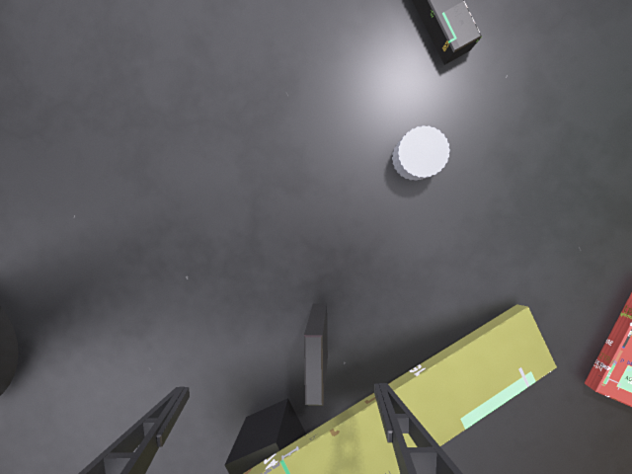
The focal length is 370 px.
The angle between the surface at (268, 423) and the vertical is 0 deg.
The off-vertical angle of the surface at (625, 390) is 90 deg.
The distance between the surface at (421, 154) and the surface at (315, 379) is 0.127 m.
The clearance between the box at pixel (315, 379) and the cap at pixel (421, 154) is 0.090 m.
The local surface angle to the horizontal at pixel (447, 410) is 17 deg.
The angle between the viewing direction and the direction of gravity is 6 deg.
